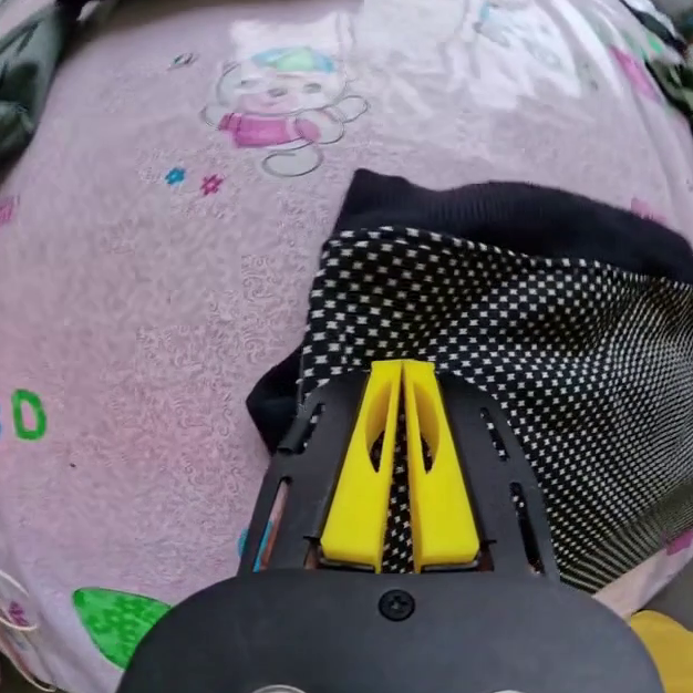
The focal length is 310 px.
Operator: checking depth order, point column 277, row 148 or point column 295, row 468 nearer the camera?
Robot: point column 295, row 468
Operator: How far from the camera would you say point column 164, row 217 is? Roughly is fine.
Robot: approximately 20 cm
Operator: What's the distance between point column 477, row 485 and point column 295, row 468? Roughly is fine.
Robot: approximately 5 cm
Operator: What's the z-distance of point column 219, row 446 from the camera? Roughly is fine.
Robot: approximately 20 cm
